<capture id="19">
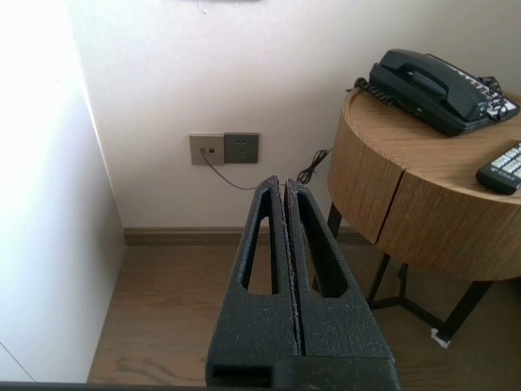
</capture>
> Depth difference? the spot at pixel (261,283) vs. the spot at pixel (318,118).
around 0.163 m
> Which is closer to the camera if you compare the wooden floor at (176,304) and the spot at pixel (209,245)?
the wooden floor at (176,304)
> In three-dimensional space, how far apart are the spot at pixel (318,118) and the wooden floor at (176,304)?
around 0.640 m
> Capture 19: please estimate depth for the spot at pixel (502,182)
around 0.460 m
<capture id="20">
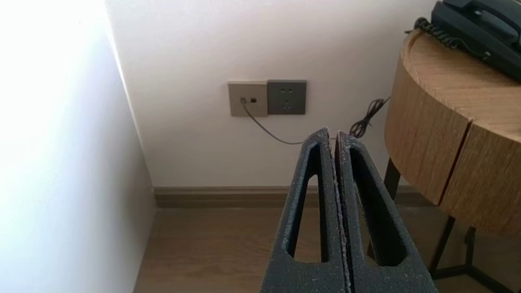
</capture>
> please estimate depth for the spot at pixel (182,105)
around 0.962 m
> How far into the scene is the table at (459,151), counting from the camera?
around 0.500 m
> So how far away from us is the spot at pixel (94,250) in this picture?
around 0.786 m
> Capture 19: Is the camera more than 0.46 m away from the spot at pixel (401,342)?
yes
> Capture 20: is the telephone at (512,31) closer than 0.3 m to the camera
no
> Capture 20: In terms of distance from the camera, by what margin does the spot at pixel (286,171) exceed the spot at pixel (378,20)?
around 0.289 m
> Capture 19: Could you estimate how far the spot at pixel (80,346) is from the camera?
around 0.795 m
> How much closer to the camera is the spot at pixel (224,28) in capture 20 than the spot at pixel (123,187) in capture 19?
0.163 m
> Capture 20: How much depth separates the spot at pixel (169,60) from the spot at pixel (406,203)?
around 0.258 m
